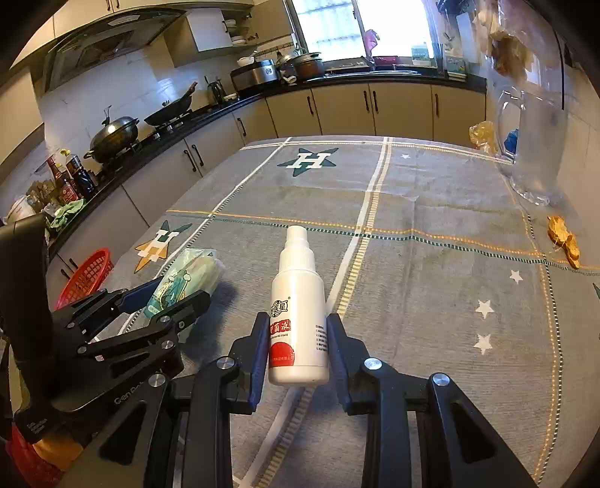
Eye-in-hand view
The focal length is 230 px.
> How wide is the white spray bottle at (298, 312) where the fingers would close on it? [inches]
1.1in
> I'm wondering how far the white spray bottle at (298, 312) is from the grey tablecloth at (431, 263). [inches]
5.3in
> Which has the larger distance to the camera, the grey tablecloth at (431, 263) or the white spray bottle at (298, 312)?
the grey tablecloth
